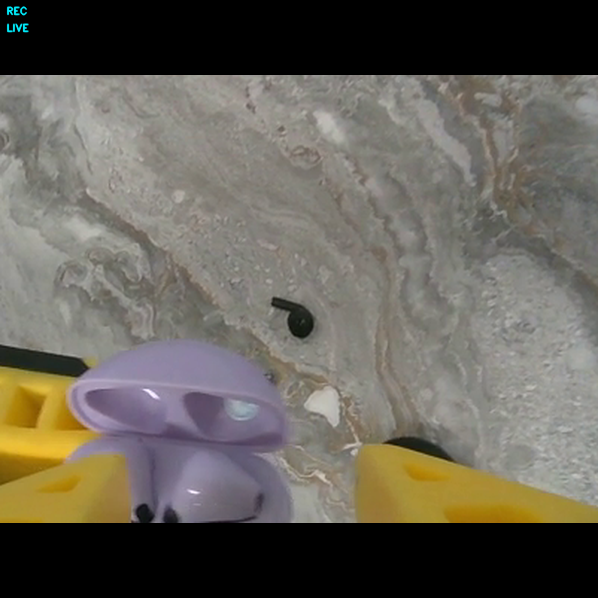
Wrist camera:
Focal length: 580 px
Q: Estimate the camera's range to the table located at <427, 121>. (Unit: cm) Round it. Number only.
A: 36
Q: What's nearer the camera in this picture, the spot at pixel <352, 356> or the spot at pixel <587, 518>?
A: spot at pixel <587, 518>
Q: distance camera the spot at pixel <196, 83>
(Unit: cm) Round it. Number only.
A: 43
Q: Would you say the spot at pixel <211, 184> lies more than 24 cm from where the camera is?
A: yes
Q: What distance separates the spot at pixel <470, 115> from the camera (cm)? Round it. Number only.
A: 35
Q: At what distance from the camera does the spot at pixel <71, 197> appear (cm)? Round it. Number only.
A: 44
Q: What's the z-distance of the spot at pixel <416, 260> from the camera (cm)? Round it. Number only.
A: 34
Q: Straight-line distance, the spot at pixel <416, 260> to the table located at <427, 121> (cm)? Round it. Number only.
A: 9
